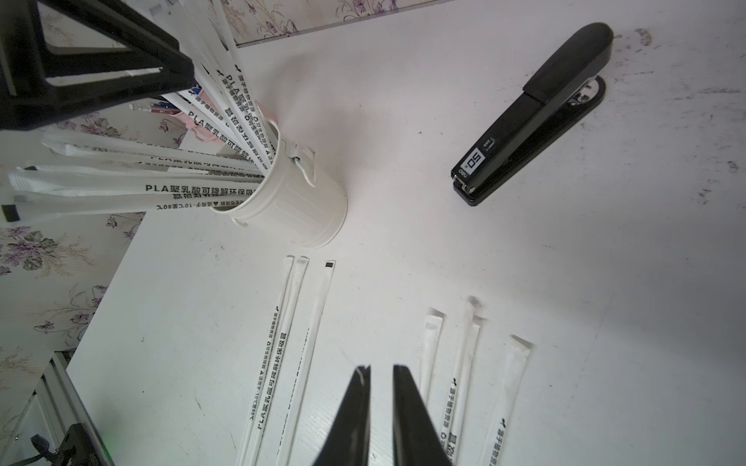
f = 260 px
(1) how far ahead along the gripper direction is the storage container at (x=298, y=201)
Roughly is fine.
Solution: 7 inches
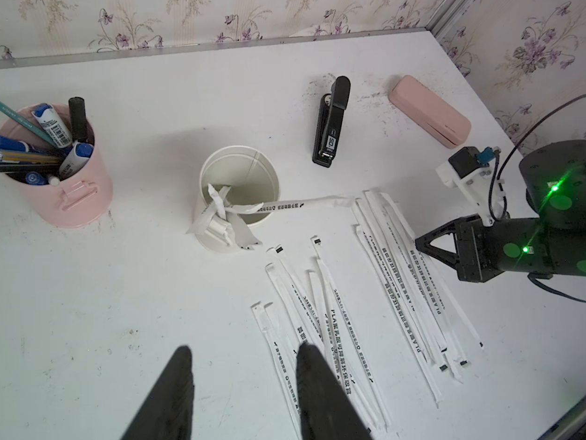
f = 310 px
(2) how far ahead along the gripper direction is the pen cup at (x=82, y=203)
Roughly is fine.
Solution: 10 inches
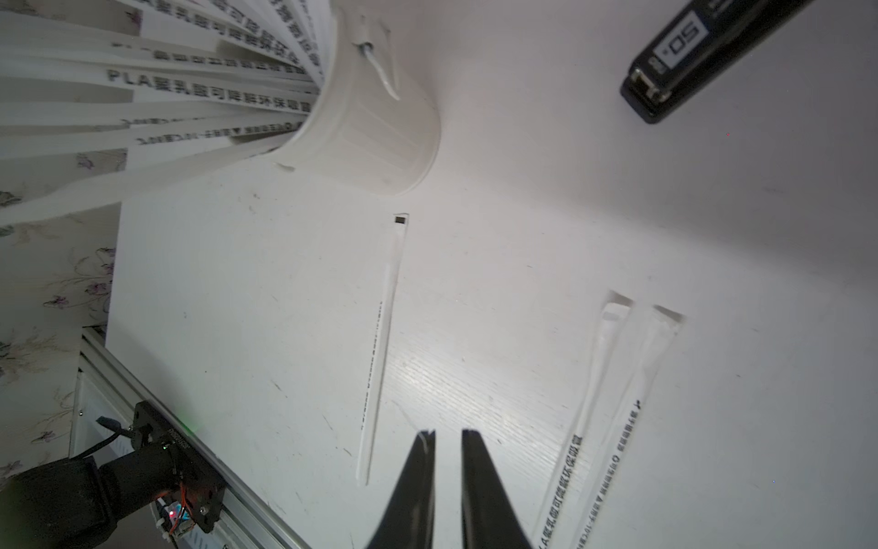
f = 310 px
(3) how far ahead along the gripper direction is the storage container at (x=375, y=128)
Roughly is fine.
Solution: 5 inches
